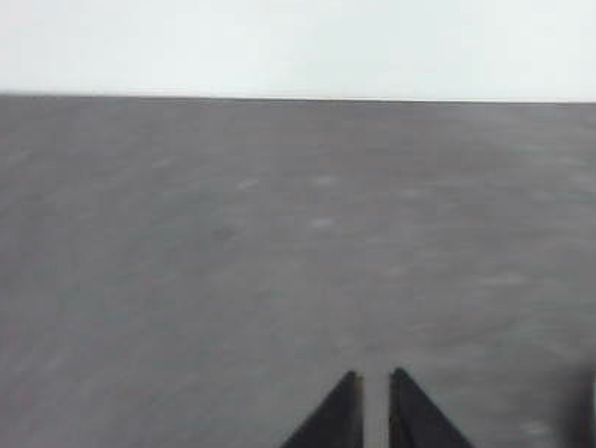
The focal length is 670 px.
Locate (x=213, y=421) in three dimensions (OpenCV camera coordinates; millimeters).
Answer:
(-43, 101, 351)

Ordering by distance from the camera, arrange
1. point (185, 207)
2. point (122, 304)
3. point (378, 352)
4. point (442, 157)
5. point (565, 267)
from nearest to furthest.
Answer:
1. point (378, 352)
2. point (122, 304)
3. point (565, 267)
4. point (185, 207)
5. point (442, 157)

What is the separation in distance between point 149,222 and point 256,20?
29.4cm

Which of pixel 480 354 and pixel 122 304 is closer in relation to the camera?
pixel 480 354

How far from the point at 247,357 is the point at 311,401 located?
5.0 centimetres

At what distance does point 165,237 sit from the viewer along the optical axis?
1.644 feet

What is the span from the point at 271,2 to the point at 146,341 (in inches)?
16.84

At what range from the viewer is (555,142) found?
708 mm

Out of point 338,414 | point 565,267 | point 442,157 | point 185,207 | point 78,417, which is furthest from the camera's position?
point 442,157

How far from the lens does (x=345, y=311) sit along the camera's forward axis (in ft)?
1.424

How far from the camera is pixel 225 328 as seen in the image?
0.416m

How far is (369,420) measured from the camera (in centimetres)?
35.4

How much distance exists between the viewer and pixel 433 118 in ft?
2.443

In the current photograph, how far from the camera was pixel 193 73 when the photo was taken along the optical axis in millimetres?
732

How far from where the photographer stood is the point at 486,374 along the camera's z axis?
388 millimetres

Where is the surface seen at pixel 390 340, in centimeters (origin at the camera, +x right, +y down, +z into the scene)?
(5.7, 7.2, 41.2)

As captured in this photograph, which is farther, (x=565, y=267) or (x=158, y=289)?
(x=565, y=267)

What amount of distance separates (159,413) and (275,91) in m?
0.472

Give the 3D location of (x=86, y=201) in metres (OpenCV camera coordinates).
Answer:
(-0.160, -0.017, 0.540)

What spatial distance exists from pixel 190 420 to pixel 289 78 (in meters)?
0.481

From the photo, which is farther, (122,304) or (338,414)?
(122,304)

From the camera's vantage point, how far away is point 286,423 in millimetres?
351

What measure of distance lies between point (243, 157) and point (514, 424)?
1.188 ft
